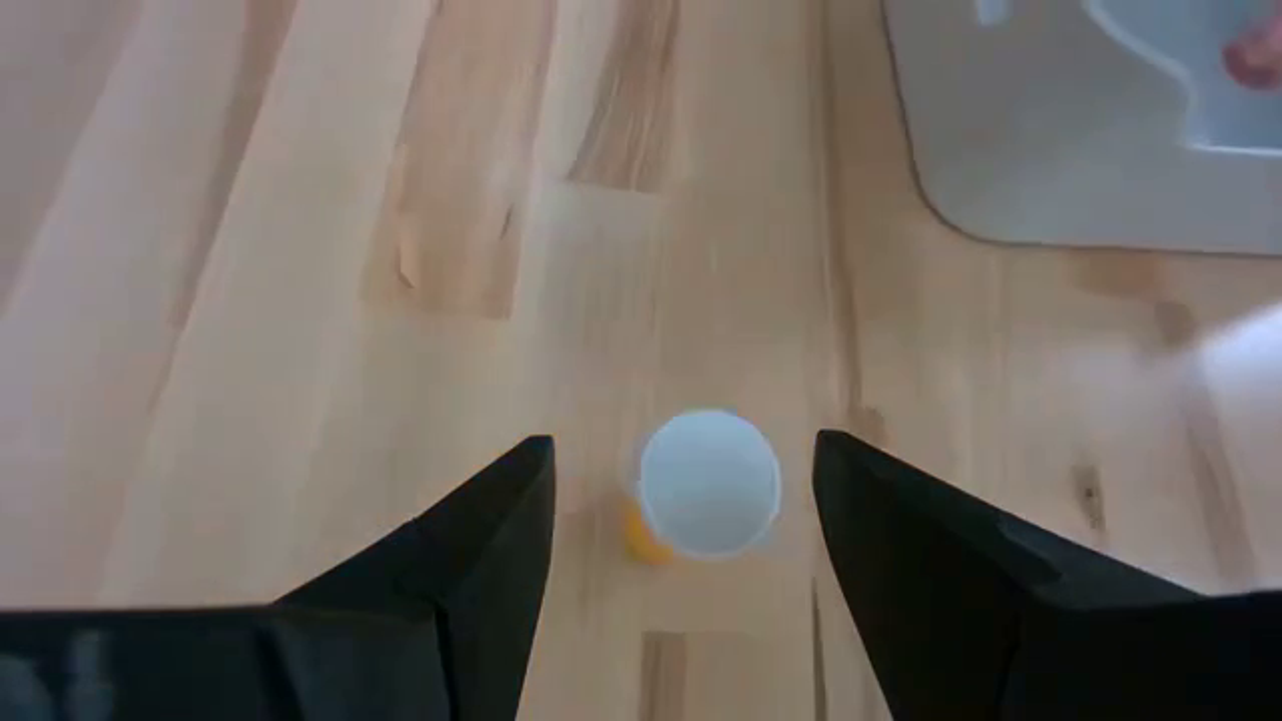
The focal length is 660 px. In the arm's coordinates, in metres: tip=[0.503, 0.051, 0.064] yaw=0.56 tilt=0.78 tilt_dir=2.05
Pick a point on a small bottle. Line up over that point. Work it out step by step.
Small bottle: pixel (712, 481)
Going straight down, the gripper lands at: (690, 479)
Gap right in the image ≈ 0.004 m
Gap up in the image ≈ 0.000 m
Image right, in the arm's axes = (cos(yaw), sin(yaw)) = (cos(0.56), sin(0.56)) = (0.847, 0.531)
Image up, in the arm's axes = (-sin(yaw), cos(yaw)) = (-0.531, 0.847)
Move = gap right × image right + gap up × image up = 0.004 × (0.847, 0.531) + 0.000 × (-0.531, 0.847) = (0.003, 0.002) m
Target = tip + move = (0.503, 0.051) + (0.003, 0.002) = (0.506, 0.053) m
Length of the move = √(0.003² + 0.002²) = 0.004 m
Lined up to begin with (within 0.02 m)? 0.004 < 0.02, so yes
